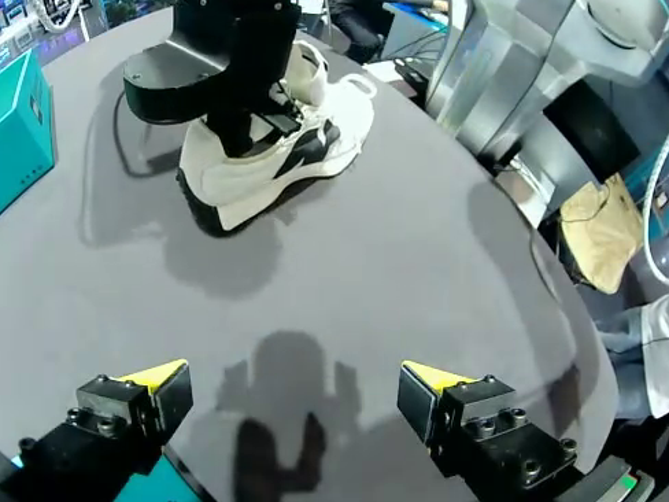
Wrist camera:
> closer to camera: the spot at pixel [340, 214] or the spot at pixel [313, 379]?
the spot at pixel [313, 379]
> From this vantage point, how far off is the spot at pixel [406, 250]?
about 34.9 centimetres
> The spot at pixel [373, 222] is further than the spot at pixel [295, 450] by how much?
about 12.7 centimetres
> Are the camera and the spot at pixel [306, 486] separated by more than 40 centimetres? Reply YES or NO.
NO
> Camera distance of the spot at pixel [344, 275]?
about 31.8 centimetres
